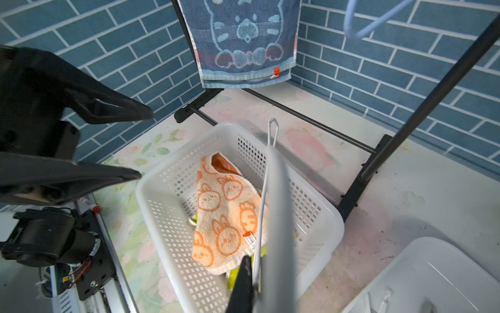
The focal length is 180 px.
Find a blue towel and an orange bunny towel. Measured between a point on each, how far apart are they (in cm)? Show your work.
Blue towel: pixel (242, 33), depth ≈ 37.7 cm
Orange bunny towel: pixel (228, 196), depth ≈ 36.2 cm
Offset across the image ≈ 32.5 cm
Depth offset = 37.7 - 36.2 = 1.5 cm
Straight-line distance = √(offset across the image² + depth offset²) = √(32.5² + 1.5²) = 32.5 cm
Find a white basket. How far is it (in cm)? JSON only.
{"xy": [167, 197], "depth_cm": 42.5}
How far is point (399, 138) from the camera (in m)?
0.288
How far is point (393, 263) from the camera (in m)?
0.279
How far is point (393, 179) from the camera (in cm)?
41.8
